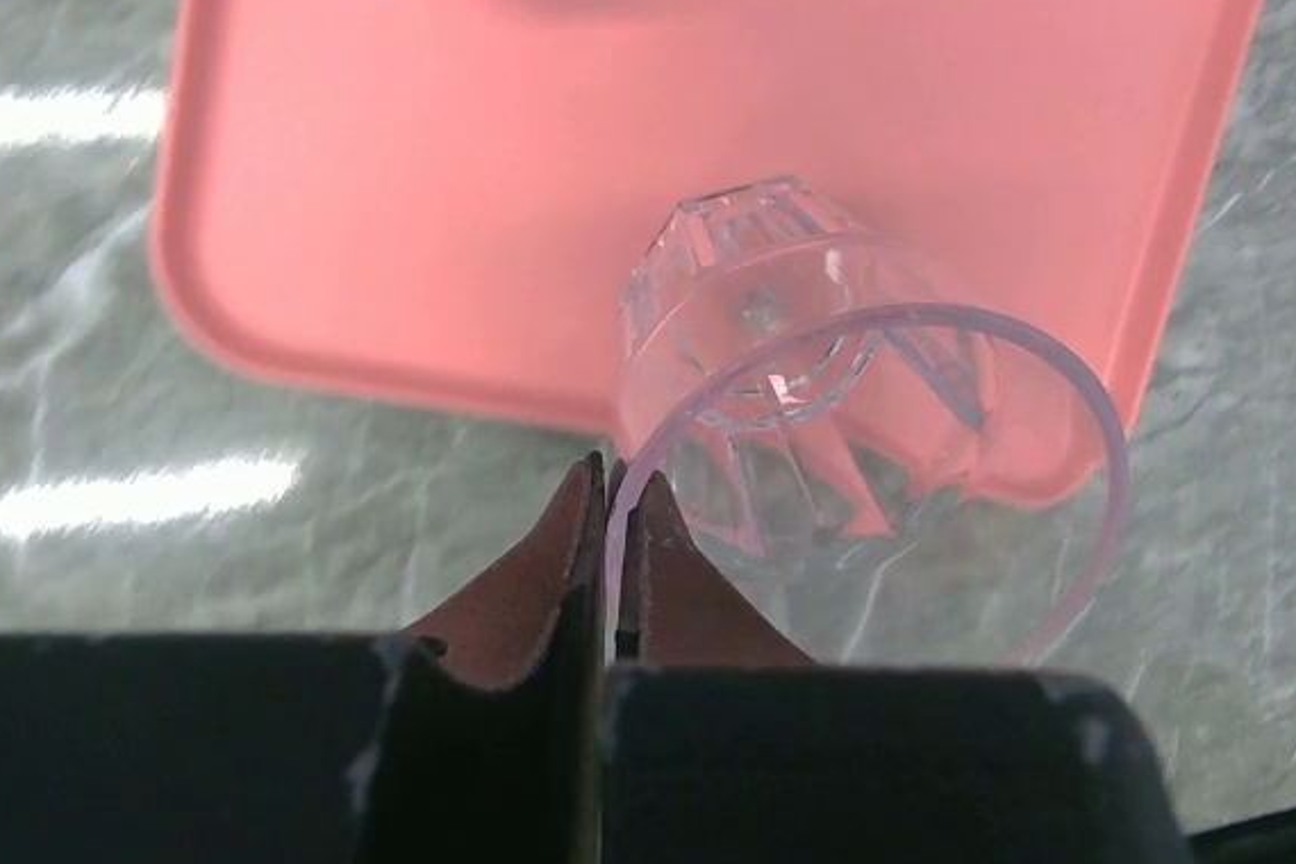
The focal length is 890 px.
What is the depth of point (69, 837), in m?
0.029
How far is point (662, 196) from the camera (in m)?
0.261
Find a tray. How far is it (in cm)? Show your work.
Location: (981, 32)
Edges: (167, 129), (1219, 129)
Size in the image = 1219 − 167 = 1052 px
Physical size ≈ 32.0 cm
Distance from the camera = focal length × physical size / size in the image = 890 × 32.0 / 1052 = 27.1 cm
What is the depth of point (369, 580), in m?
0.266
